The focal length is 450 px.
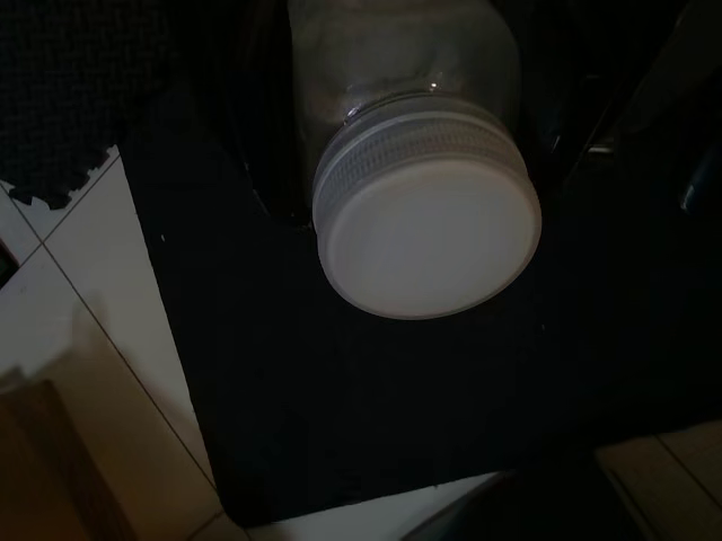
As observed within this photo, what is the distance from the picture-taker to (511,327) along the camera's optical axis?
2.039 feet

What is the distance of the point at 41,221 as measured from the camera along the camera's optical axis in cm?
83.1

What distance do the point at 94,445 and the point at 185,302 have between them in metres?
0.330

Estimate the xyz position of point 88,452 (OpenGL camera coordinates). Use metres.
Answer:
(-0.498, -0.314, -0.810)

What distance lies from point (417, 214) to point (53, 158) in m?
0.890

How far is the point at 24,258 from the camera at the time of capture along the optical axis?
843mm

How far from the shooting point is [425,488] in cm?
65.3

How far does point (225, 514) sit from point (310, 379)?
11.10 inches

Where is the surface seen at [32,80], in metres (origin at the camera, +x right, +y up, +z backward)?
(-0.492, 0.300, -0.662)

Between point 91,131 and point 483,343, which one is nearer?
point 483,343

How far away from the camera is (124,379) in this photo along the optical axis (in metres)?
0.791

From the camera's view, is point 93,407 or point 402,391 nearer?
point 402,391

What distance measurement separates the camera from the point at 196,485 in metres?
0.752

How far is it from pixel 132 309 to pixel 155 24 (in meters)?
0.463

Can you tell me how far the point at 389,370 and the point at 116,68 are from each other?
2.048ft

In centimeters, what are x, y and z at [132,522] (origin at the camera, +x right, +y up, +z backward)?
(-40.5, -42.8, -78.5)

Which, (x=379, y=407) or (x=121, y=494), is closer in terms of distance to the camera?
(x=379, y=407)

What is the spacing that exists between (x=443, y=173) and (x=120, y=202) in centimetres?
85.5

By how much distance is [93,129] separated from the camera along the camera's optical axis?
0.735 metres

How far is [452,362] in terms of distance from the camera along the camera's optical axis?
25.23 inches

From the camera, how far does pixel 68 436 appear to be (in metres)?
0.800
